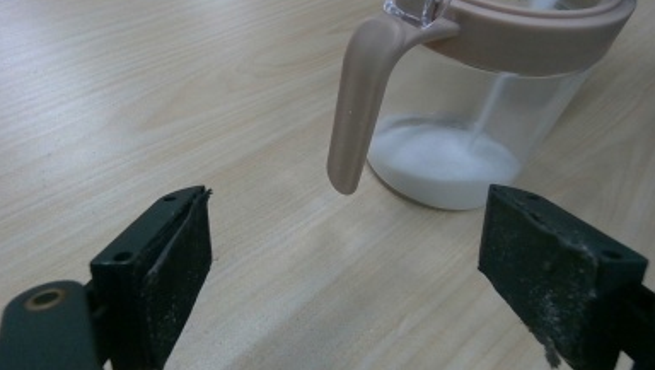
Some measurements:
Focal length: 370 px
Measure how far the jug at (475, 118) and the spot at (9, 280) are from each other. 194 millimetres
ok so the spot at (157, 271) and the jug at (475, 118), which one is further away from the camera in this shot the jug at (475, 118)
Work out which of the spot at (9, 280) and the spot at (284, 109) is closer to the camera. the spot at (9, 280)
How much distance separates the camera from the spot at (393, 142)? 167 millimetres
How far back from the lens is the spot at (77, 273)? 146 millimetres
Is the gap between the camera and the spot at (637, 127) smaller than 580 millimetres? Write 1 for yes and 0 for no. 1
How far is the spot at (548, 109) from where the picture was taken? 143 millimetres
